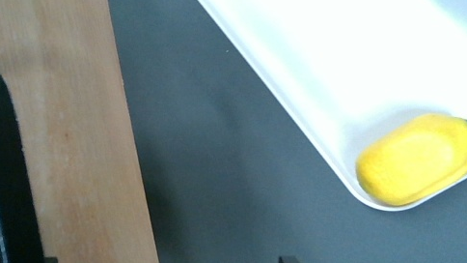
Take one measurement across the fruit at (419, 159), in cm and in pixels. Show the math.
Real size ≈ 5.0 cm
Edges: (402, 125), (435, 191)
Apparent size = √((435 − 402)² + (191 − 125)²) = 74 px
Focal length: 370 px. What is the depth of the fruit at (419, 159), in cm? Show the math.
Distance = focal length × real size ÷ apparent size = 370 × 5.0 ÷ 74 = 25.0 cm
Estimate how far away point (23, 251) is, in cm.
10.7
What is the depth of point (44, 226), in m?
0.162
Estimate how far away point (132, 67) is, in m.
0.413
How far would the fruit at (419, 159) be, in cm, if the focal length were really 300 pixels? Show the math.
Distance = focal length × real size ÷ apparent size = 300 × 5.0 ÷ 74 = 20.3 cm
